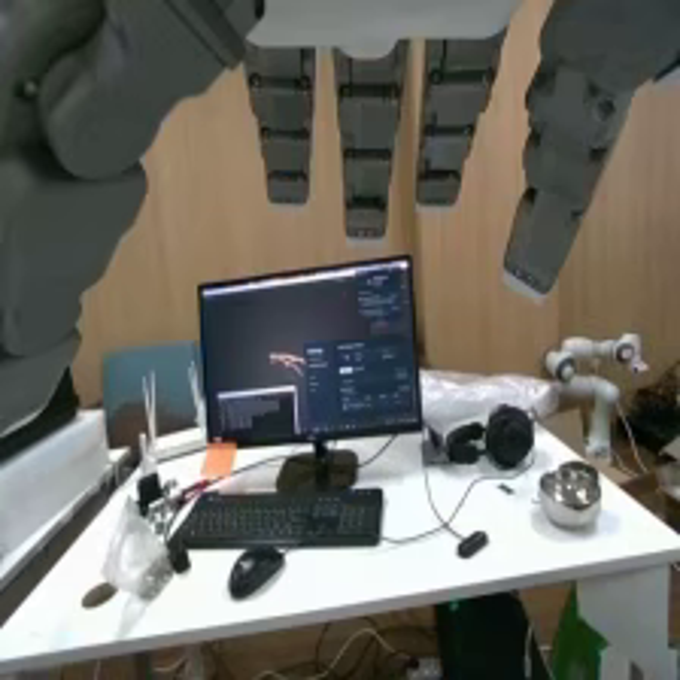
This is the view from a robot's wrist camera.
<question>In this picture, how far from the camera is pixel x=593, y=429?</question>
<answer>Approximately 100 in.</answer>
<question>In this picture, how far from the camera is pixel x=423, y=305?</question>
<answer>Approximately 97 in.</answer>
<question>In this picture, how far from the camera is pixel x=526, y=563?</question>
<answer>Approximately 28 in.</answer>
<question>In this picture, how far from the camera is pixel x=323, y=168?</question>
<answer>Approximately 107 in.</answer>
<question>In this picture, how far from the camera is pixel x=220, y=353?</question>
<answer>Approximately 42 in.</answer>
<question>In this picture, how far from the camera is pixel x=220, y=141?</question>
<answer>Approximately 105 in.</answer>
